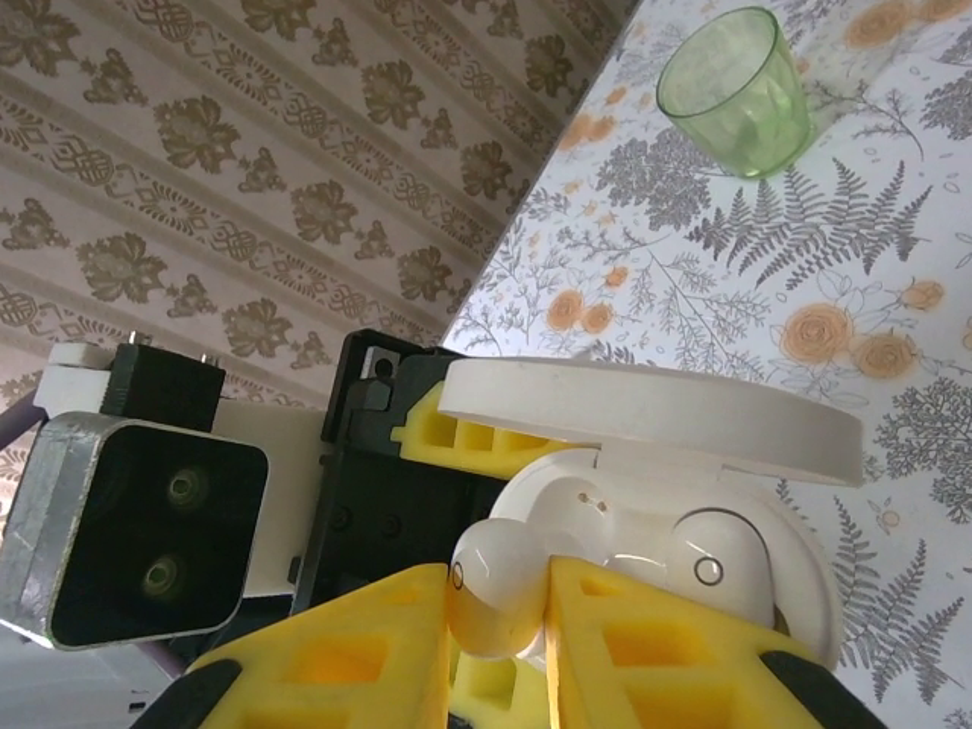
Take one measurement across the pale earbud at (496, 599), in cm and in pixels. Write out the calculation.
Physical size ≈ 1.9 cm
Opposite edges: (490, 656), (505, 520)
Apparent size = sqrt((505 - 490)^2 + (656 - 520)^2) = 137 px
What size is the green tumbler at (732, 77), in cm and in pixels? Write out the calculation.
Physical size ≈ 11.0 cm
Opposite edges: (691, 36), (802, 148)
Apparent size = sqrt((802 - 691)^2 + (148 - 36)^2) = 158 px
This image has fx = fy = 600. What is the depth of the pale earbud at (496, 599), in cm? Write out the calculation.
Distance from the camera = focal length * physical size / apparent size = 600 * 1.9 / 137 = 8.3 cm
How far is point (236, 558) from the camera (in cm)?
12.9
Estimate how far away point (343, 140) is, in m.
0.604
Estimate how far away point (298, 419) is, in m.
0.164
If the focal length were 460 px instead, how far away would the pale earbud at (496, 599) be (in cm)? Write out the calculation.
Distance from the camera = focal length * physical size / apparent size = 460 * 1.9 / 137 = 6.4 cm
